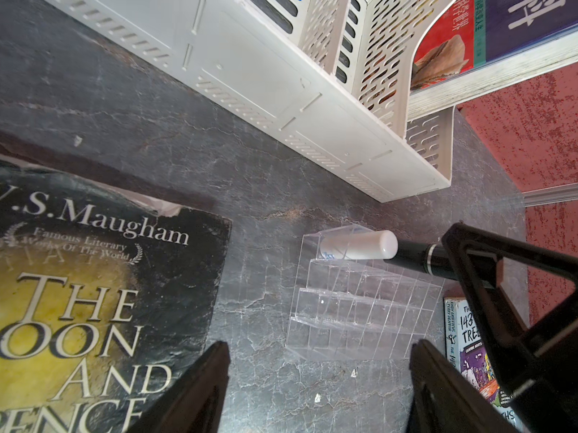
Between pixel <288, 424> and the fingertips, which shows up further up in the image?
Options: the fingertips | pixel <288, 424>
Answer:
the fingertips
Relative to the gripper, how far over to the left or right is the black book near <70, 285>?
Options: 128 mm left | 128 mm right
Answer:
128 mm left
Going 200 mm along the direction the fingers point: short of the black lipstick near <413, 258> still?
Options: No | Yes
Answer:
No
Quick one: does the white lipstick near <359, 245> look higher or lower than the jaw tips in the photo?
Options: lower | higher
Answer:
higher
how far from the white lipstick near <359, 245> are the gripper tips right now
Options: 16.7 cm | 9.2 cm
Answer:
9.2 cm
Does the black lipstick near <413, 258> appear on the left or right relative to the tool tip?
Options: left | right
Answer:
right
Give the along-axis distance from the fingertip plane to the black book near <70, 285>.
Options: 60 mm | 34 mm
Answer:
34 mm
